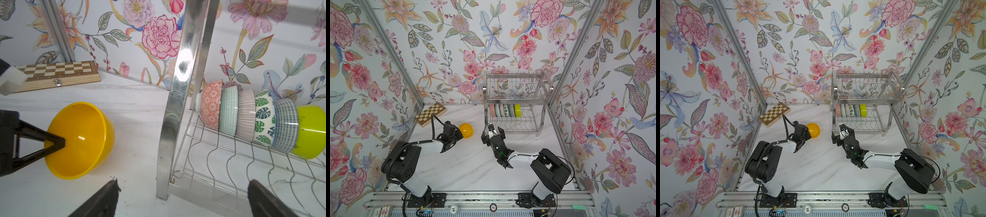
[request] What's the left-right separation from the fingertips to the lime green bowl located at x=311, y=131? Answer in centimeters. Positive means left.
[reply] -24.6
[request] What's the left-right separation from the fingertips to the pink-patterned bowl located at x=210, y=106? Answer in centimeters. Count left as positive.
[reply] -6.2
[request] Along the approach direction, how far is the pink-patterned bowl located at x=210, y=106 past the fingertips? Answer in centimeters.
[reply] 18.9
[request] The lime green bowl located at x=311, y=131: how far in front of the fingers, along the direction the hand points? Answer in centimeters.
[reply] 14.3
